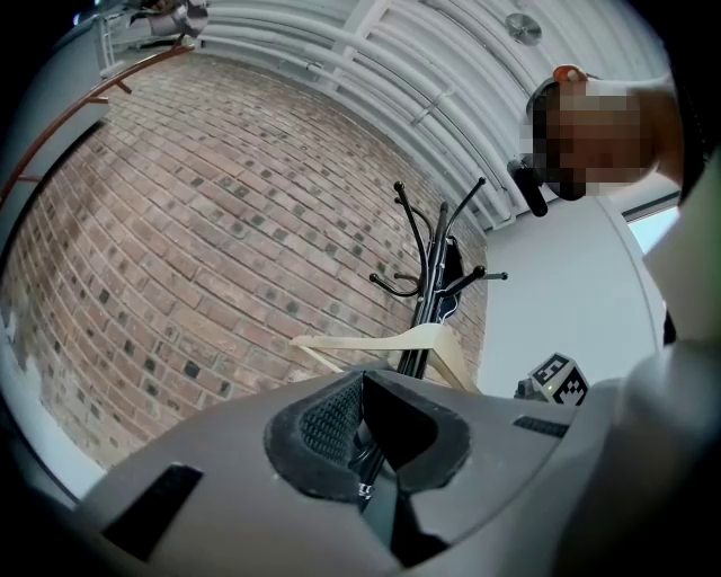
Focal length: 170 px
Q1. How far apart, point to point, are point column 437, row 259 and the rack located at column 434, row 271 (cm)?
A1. I get 3.9 cm.

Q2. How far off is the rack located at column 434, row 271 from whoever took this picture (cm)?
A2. I'd say 37.7 cm.

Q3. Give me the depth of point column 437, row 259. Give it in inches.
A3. That's 15.5 in.

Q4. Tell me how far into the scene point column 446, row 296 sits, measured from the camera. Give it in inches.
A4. 13.3 in, roughly.

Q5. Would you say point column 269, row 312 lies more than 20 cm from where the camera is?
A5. Yep.

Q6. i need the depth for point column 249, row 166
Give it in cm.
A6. Roughly 48.1 cm.

